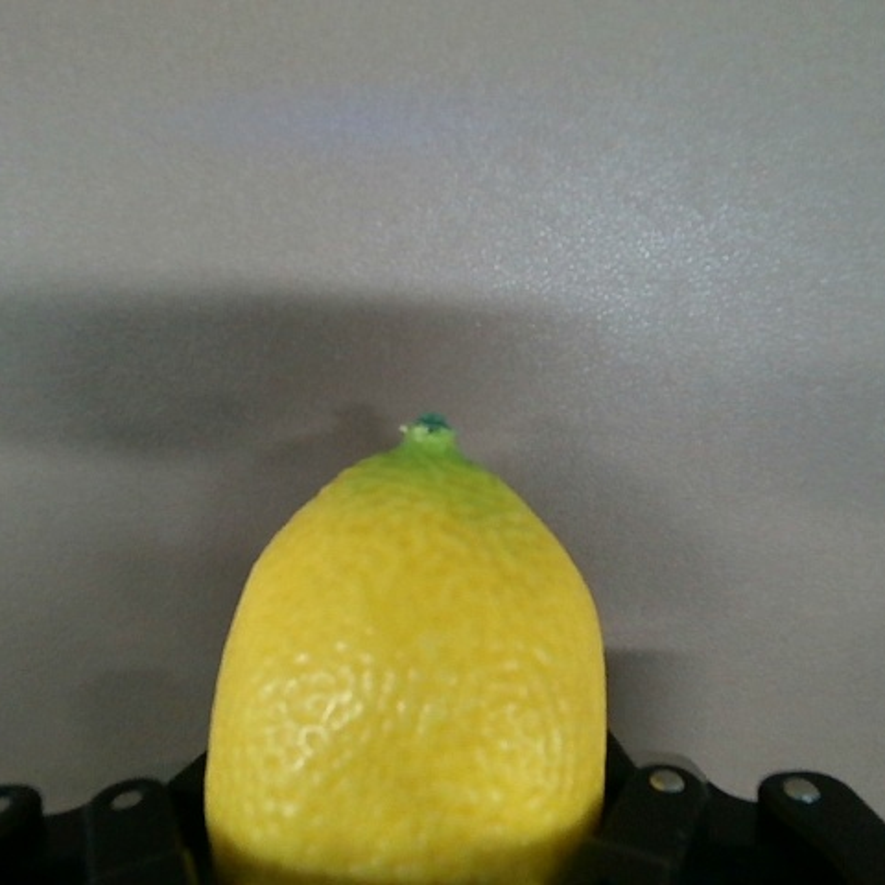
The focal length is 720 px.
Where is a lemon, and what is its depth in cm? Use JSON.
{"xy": [410, 701], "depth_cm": 8.8}
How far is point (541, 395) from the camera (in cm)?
14.7
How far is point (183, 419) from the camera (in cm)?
14.6
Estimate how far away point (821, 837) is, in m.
0.094
